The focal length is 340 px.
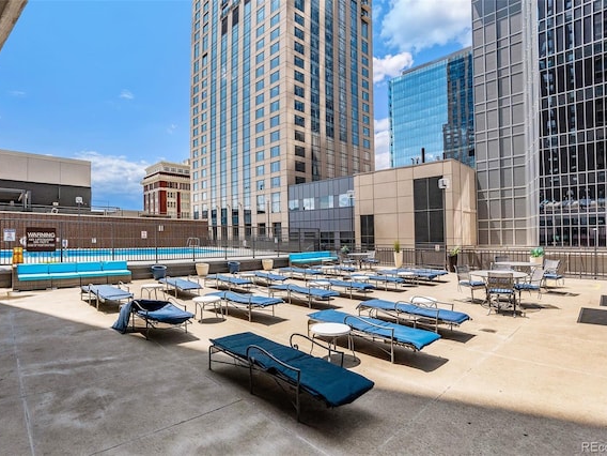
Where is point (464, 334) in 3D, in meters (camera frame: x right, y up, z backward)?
(3.77, -2.49, -8.00)

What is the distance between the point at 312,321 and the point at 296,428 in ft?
17.1

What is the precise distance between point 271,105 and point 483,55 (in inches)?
1242

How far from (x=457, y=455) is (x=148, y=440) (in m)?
3.35

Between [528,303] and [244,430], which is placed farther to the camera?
[528,303]

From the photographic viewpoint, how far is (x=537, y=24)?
111ft

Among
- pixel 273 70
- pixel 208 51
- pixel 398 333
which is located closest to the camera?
pixel 398 333

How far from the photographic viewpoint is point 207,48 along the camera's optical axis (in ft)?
235

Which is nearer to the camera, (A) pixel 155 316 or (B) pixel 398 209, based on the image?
(A) pixel 155 316

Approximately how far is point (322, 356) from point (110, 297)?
702 centimetres

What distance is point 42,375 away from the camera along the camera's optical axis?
5.78 m

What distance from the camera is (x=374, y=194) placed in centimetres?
3062

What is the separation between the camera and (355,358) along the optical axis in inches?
259

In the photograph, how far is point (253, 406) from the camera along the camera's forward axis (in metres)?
4.68

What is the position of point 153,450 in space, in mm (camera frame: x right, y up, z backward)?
(-1594, -2357, -3683)

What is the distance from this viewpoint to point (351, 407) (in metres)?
4.62

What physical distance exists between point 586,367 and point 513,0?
40107 mm

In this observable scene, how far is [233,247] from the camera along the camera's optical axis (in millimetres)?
28425

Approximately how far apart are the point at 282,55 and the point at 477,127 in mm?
33157

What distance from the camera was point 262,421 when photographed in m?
4.27

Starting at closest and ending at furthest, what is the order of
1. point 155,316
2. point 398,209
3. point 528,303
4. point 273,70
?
point 155,316 → point 528,303 → point 398,209 → point 273,70

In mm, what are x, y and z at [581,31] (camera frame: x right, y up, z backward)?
(26196, 18445, -31923)

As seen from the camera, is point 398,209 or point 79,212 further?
point 79,212
